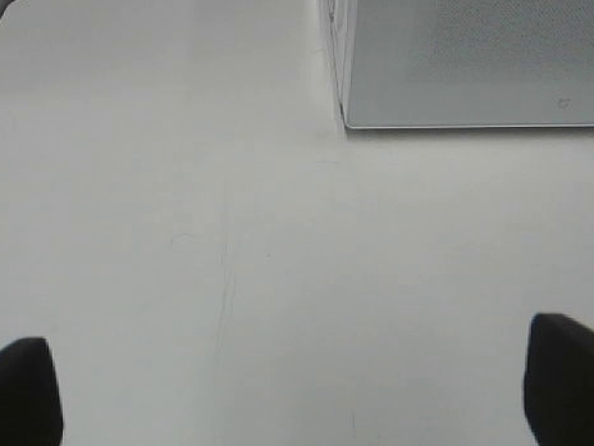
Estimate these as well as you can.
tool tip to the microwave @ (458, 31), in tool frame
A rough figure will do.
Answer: right 13 cm, then up 3 cm, then forward 38 cm
